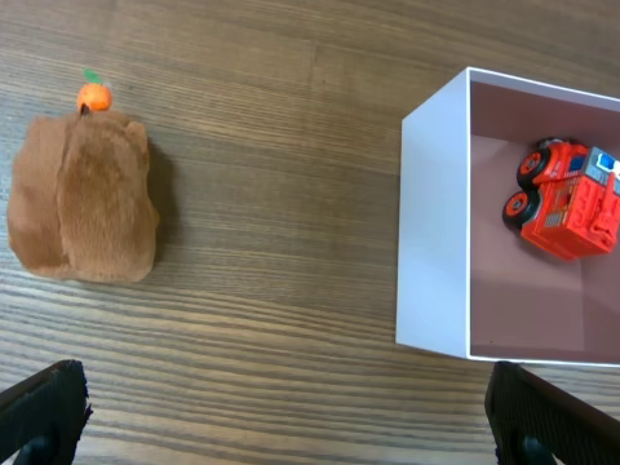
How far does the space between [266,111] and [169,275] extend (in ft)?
0.496

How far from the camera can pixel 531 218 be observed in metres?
0.361

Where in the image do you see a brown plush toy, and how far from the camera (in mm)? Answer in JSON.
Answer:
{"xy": [84, 200], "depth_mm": 213}

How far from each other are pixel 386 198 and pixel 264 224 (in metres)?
0.107

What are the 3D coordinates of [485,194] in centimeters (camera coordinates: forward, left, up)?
(38.3, -15.6, 3.4)

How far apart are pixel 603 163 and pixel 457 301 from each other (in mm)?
184

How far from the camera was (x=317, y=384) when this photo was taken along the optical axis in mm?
318

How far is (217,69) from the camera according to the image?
1.096 feet

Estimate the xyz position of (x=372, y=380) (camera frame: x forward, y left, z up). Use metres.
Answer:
(0.330, -0.048, -0.116)

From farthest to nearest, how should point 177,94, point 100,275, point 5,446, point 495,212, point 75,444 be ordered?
1. point 495,212
2. point 177,94
3. point 100,275
4. point 75,444
5. point 5,446

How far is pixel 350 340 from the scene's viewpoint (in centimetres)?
33.0

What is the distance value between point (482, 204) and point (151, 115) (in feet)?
0.949

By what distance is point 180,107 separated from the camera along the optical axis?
32.1 centimetres

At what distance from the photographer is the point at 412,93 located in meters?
0.380

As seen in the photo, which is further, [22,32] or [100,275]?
[22,32]

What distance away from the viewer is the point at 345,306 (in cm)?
33.3

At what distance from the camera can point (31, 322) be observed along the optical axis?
0.890ft

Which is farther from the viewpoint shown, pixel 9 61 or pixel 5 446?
pixel 9 61
